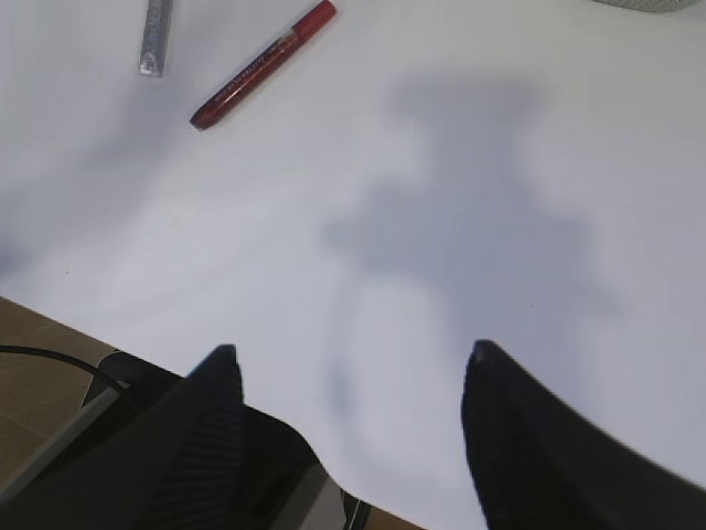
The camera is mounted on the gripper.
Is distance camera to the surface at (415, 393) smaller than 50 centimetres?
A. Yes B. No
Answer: A.
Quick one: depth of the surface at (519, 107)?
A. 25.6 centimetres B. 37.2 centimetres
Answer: B.
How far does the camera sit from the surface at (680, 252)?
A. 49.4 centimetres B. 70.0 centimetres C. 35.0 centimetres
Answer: C.
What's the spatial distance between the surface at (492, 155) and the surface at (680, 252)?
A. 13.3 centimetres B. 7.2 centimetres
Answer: A.
